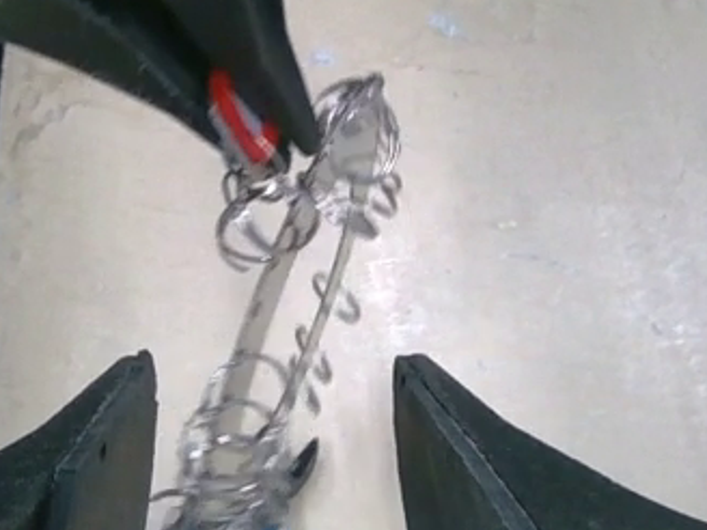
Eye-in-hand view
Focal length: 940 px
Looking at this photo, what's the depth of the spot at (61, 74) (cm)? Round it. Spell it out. Fifty-one centimetres
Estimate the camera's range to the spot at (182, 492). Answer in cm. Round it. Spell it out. Forty centimetres
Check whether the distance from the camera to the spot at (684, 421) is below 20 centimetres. Nope
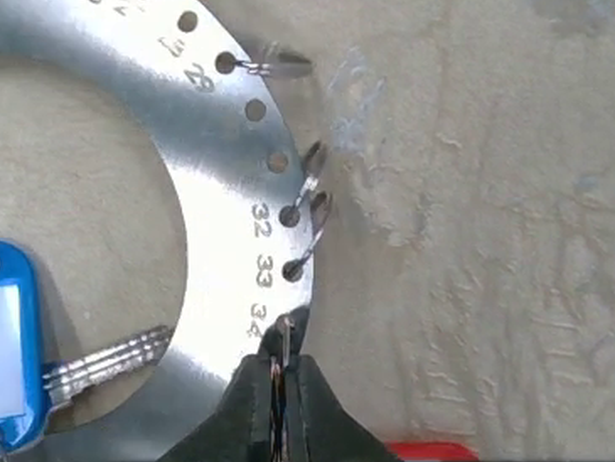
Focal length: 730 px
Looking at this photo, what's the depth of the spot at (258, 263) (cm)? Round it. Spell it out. Sixteen centimetres
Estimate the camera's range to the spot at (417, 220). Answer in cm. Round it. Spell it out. Eighteen centimetres
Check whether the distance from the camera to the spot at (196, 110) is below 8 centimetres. Nope
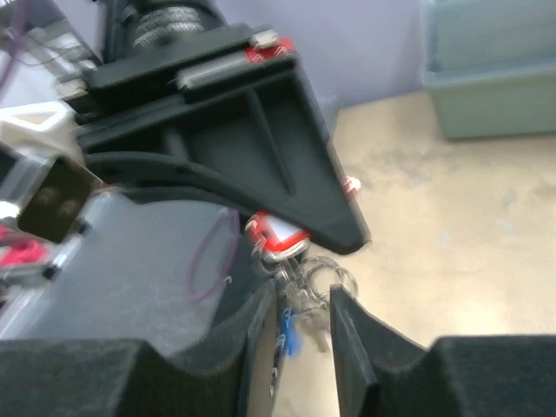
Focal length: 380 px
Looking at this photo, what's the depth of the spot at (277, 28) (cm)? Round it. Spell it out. Seventy centimetres
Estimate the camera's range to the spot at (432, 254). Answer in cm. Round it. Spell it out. Forty-three centimetres
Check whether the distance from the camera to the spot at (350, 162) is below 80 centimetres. Yep
